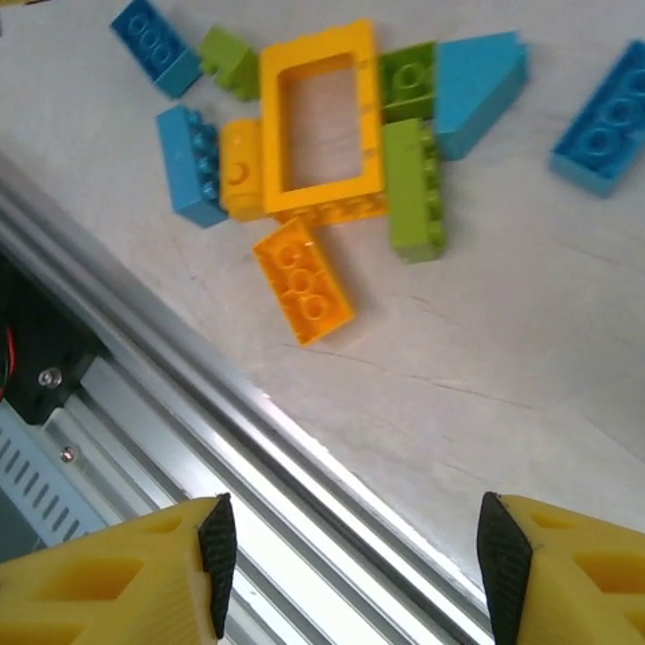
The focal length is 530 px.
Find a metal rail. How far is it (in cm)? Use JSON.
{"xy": [194, 403], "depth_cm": 30.8}
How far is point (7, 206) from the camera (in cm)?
38.0
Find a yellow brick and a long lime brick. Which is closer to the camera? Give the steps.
Yellow brick: pixel (242, 168), depth ≈ 28.1 cm
Long lime brick: pixel (414, 187), depth ≈ 25.0 cm
Compare the depths: 25.0 < 28.1
Answer: long lime brick
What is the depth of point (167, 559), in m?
0.068
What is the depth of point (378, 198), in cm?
26.9
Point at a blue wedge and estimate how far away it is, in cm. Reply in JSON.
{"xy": [475, 86], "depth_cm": 24.8}
